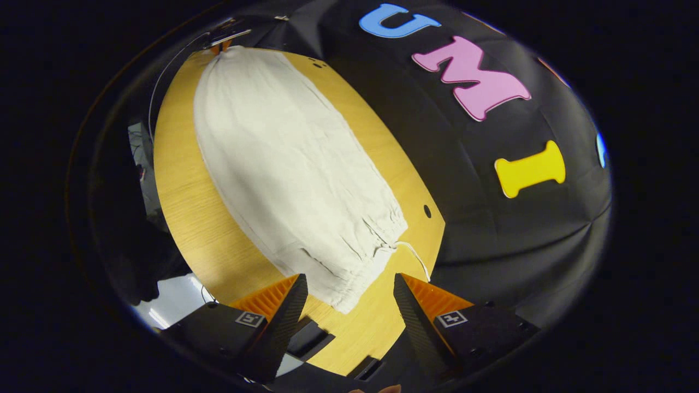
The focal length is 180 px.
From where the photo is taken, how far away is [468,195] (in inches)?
23.49

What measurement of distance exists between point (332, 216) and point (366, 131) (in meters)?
0.39

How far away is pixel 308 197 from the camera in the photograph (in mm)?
248

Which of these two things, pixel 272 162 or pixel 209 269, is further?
pixel 272 162

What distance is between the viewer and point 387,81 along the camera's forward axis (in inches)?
21.15

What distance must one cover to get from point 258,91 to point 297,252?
1.148 feet

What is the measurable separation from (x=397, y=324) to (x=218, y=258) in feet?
1.10

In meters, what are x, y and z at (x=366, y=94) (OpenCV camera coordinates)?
(0.068, -0.529, 0.632)

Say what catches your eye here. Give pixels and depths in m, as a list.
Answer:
- waist (355, 267): 0.251 m

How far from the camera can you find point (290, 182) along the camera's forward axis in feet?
0.78

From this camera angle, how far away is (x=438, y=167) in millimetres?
624

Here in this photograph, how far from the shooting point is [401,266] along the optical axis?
0.34m

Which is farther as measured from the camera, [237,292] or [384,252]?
[384,252]

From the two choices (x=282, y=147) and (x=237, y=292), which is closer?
(x=237, y=292)

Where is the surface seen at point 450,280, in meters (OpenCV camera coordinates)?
(0.427, 0.387, 0.584)

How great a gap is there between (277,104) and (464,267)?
0.89 m

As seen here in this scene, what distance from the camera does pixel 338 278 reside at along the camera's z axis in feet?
0.73

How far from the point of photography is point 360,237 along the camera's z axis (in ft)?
0.94
